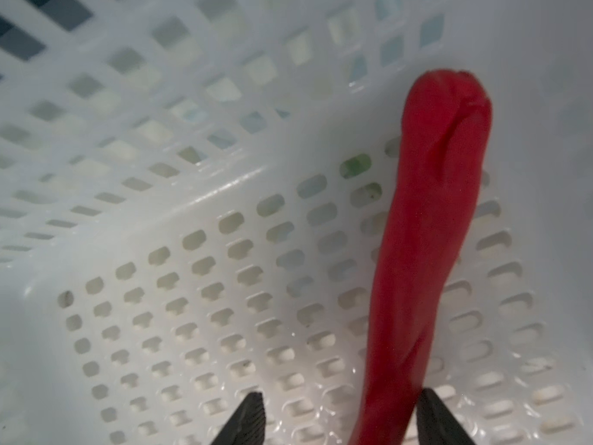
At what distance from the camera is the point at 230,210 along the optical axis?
0.372 ft

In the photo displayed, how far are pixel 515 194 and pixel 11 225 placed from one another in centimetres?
16.0

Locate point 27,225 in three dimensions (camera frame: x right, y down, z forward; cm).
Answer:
(-8.8, 0.1, 11.0)

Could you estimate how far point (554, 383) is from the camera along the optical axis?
0.079 m

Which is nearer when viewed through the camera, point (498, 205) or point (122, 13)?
point (122, 13)

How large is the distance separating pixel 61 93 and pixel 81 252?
0.082 m

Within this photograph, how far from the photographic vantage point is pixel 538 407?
8.1 centimetres

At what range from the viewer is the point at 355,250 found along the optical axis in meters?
0.097

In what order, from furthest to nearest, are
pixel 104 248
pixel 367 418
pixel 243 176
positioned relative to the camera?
1. pixel 104 248
2. pixel 243 176
3. pixel 367 418

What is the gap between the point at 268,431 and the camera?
11.2 cm

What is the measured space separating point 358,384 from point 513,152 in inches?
3.46

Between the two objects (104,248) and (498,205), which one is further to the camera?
(104,248)

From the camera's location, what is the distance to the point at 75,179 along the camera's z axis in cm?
9.7

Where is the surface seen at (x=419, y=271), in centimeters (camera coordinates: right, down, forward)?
(3.4, 1.3, 7.7)

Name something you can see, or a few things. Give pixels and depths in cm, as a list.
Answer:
- red chili (420, 255): 7.6 cm
- white basket (182, 282): 12.1 cm

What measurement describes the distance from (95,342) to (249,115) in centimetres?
11.5

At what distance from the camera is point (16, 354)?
136 mm

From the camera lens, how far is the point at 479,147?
75mm
